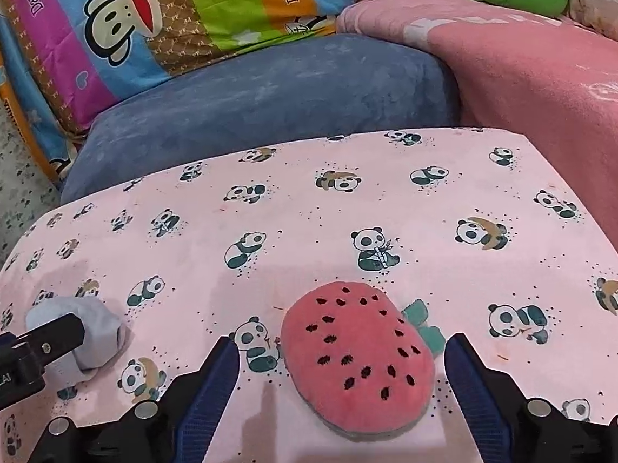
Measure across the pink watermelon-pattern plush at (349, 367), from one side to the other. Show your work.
Real span ≈ 5.5 cm
Opposite edges: (307, 404), (406, 319)
Apparent span = √((406 - 307)² + (404 - 319)²) = 130 px
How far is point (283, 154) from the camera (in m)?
0.30
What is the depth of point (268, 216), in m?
0.24
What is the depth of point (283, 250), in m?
0.22
